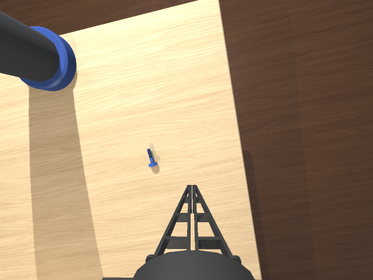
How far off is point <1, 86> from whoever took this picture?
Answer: 26.0 centimeters.
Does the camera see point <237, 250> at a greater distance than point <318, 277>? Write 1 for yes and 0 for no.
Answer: 0
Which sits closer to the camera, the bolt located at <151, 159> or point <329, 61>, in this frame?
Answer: The bolt located at <151, 159>.
